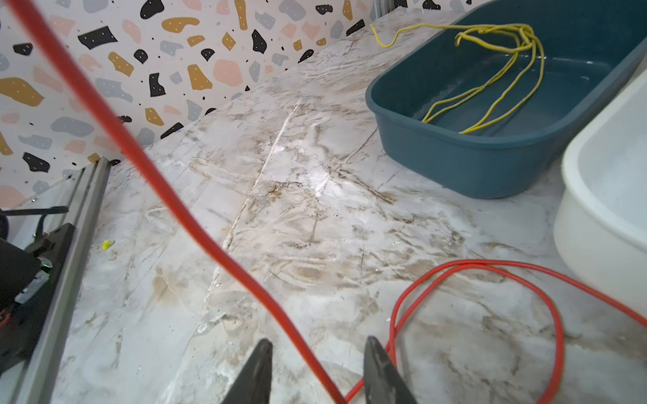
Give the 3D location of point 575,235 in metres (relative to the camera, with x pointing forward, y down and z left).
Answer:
(0.145, 0.017, -0.137)

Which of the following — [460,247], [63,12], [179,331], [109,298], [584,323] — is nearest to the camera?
[584,323]

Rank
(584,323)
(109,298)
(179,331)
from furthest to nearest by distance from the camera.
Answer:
(109,298)
(179,331)
(584,323)

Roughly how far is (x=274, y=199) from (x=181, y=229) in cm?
11.7

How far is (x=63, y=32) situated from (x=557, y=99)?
720mm

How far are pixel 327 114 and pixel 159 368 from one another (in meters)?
0.334

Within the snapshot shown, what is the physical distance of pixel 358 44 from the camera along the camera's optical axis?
53.2cm

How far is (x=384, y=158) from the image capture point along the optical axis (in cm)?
28.7

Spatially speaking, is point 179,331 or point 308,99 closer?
point 179,331

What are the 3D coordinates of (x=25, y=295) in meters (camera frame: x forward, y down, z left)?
(0.285, 0.099, 0.338)

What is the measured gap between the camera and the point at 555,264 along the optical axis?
0.173m

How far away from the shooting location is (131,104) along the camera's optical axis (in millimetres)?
522

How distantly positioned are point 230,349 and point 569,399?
204 mm

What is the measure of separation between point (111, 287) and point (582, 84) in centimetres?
52.8

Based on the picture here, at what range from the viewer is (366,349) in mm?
87

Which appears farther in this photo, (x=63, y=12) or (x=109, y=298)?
(x=63, y=12)

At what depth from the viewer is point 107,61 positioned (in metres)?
0.475

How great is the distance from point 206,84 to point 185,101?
0.190ft

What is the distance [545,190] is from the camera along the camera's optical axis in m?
0.209

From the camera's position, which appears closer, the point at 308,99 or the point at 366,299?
the point at 366,299

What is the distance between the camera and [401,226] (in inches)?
8.81

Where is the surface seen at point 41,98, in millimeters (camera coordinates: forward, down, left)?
(458, -175, 511)

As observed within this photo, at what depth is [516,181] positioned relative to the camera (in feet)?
0.629
